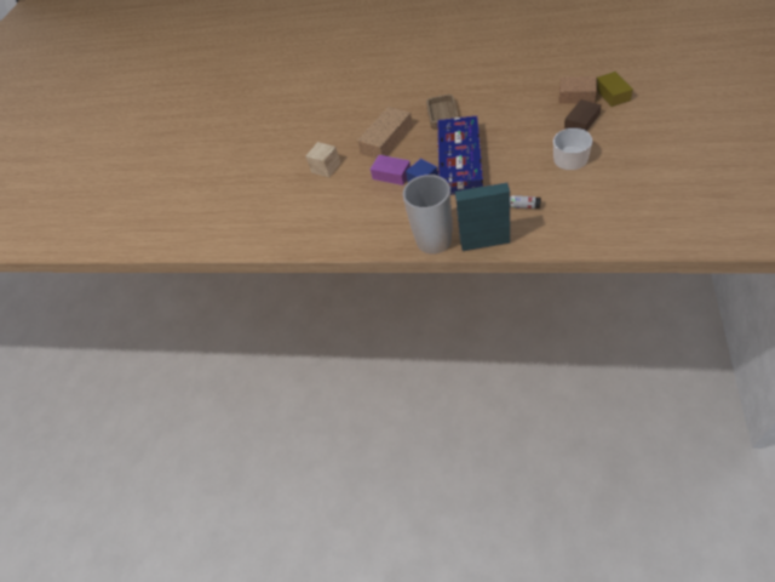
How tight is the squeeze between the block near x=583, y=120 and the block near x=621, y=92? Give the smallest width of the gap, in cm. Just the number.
2.7
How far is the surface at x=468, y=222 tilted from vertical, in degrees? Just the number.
0
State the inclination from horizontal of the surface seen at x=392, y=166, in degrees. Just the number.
1
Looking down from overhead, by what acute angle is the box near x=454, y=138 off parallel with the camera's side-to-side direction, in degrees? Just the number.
88
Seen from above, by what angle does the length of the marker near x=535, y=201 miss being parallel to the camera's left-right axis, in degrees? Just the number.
15
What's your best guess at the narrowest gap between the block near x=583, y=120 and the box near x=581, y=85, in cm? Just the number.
1.4
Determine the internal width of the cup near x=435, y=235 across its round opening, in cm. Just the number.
6.2
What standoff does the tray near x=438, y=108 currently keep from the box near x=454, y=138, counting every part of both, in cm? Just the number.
1.0
